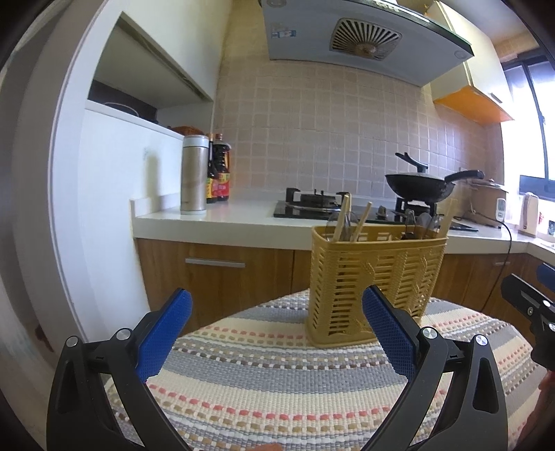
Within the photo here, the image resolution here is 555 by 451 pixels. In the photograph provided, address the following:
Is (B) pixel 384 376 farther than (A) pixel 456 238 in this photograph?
No

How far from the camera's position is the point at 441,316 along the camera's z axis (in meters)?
0.26

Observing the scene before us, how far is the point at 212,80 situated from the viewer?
81.5 centimetres

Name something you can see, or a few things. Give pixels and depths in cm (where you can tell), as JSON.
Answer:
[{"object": "steel flask", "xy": [194, 173], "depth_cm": 48.4}, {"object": "white counter", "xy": [208, 219], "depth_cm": 45.5}, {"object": "yellow utensil basket", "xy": [372, 280]}, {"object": "striped woven mat", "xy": [278, 375], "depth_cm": 19.6}, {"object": "black wok", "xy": [420, 187], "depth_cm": 62.5}]

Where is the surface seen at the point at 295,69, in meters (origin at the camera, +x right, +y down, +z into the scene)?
(0.093, -0.814, 0.857)

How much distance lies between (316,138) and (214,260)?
0.77m

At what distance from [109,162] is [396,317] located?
50.9 cm

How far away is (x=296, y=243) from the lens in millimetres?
431

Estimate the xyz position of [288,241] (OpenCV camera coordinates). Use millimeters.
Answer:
(23, 24, 431)

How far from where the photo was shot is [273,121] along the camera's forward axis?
0.93m

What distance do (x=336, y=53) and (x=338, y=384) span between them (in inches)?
48.09

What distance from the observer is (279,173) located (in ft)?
3.21

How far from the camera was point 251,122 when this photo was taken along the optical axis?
92.9cm

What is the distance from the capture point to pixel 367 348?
228 millimetres

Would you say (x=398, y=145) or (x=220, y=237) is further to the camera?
(x=398, y=145)

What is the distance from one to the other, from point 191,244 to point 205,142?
254mm

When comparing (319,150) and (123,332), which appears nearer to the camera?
(123,332)

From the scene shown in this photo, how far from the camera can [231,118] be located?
3.036 ft
